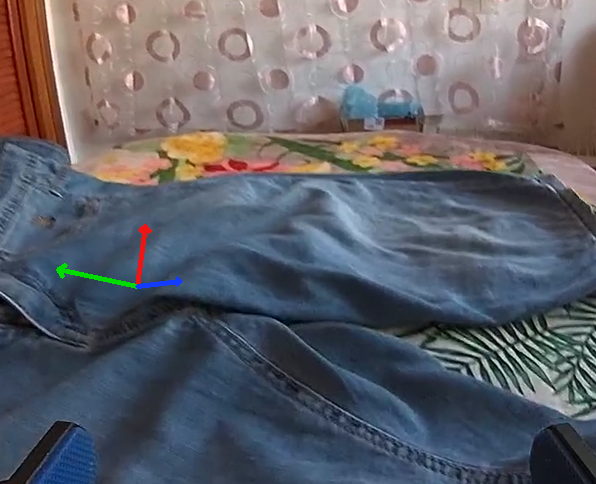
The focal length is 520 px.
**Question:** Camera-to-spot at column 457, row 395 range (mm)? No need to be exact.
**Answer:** 189 millimeters

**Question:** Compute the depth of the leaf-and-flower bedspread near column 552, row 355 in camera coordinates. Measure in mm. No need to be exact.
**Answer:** 215 millimeters

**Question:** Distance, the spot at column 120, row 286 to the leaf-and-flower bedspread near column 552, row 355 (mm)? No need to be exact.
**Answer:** 225 millimeters

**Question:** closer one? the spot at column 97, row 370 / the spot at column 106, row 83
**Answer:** The spot at column 97, row 370

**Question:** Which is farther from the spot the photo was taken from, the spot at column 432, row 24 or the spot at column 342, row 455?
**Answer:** The spot at column 432, row 24

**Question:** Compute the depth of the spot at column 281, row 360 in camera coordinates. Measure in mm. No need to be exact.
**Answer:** 208 millimeters

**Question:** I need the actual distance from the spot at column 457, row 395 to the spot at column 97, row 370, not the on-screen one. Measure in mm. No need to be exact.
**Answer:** 152 millimeters

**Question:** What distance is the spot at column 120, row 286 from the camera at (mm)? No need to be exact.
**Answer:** 275 millimeters

